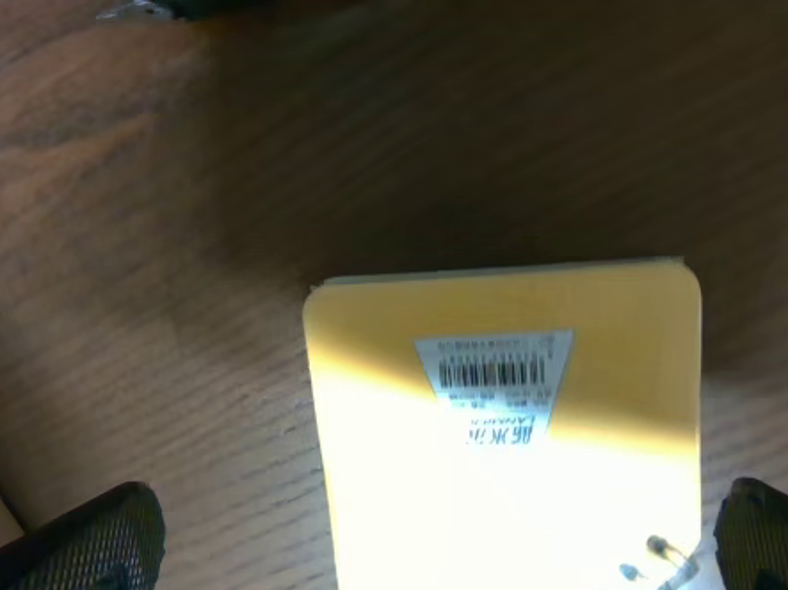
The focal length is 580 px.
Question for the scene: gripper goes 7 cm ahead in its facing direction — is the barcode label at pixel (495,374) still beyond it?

no

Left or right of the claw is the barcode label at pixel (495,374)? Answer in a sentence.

With respect to the fingers, the barcode label at pixel (495,374) is located on the right.

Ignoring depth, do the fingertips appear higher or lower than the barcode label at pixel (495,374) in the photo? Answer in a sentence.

The fingertips are lower in the photo.

